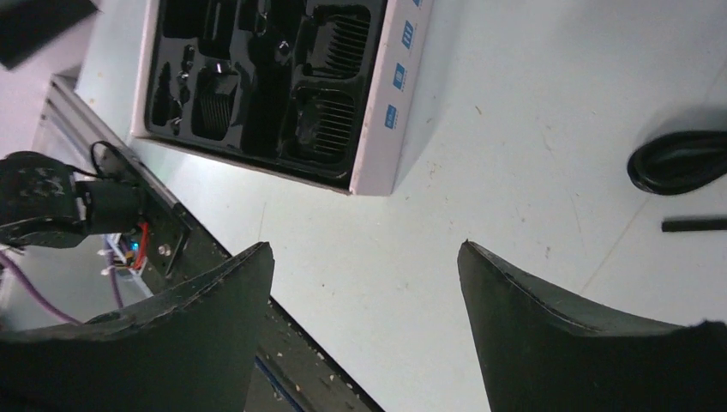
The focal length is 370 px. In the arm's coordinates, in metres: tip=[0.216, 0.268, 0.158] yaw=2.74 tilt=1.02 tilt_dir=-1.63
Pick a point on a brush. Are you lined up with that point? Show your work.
Brush: pixel (694, 225)
Spot straight below the gripper: (459, 238)
Gap right in the picture ≈ 0.136 m
Gap up in the picture ≈ 0.010 m
Picture right, in the arm's axes = (cos(yaw), sin(yaw)) = (cos(2.74), sin(2.74)) = (-0.920, 0.391)
Picture up, in the arm's axes = (-sin(yaw), cos(yaw)) = (-0.391, -0.920)
Move = gap right × picture right + gap up × picture up = 0.136 × (-0.920, 0.391) + 0.010 × (-0.391, -0.920) = (-0.129, 0.044) m
Goal = tip + move = (0.216, 0.268) + (-0.129, 0.044) = (0.087, 0.312) m
Distance to move = √((-0.129)² + 0.044²) = 0.136 m
Lined up (within 0.02 m)? 0.136 ≥ 0.02, so no
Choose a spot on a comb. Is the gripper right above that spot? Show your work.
Comb: pixel (330, 120)
Spot straight below the gripper: (459, 238)
Gap right in the picture ≈ -0.082 m
Gap up in the picture ≈ 0.087 m
Picture right, in the arm's axes = (cos(yaw), sin(yaw)) = (cos(2.74), sin(2.74)) = (-0.920, 0.391)
Picture up, in the arm's axes = (-sin(yaw), cos(yaw)) = (-0.391, -0.920)
Move = gap right × picture right + gap up × picture up = -0.082 × (-0.920, 0.391) + 0.087 × (-0.391, -0.920) = (0.041, -0.112) m
Goal = tip + move = (0.216, 0.268) + (0.041, -0.112) = (0.257, 0.156) m
Distance to move = √(0.041² + (-0.112)²) = 0.119 m
Lined up (within 0.02 m)? 0.119 ≥ 0.02, so no
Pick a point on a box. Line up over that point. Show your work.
Box: pixel (396, 86)
Spot straight below the gripper: (459, 238)
Gap right in the picture ≈ -0.033 m
Gap up in the picture ≈ 0.108 m
Picture right, in the arm's axes = (cos(yaw), sin(yaw)) = (cos(2.74), sin(2.74)) = (-0.920, 0.391)
Picture up, in the arm's axes = (-sin(yaw), cos(yaw)) = (-0.391, -0.920)
Move = gap right × picture right + gap up × picture up = -0.033 × (-0.920, 0.391) + 0.108 × (-0.391, -0.920) = (-0.012, -0.112) m
Goal = tip + move = (0.216, 0.268) + (-0.012, -0.112) = (0.204, 0.156) m
Distance to move = √((-0.012)² + (-0.112)²) = 0.113 m
Lined up to begin with (within 0.02 m)? 0.113 ≥ 0.02, so no
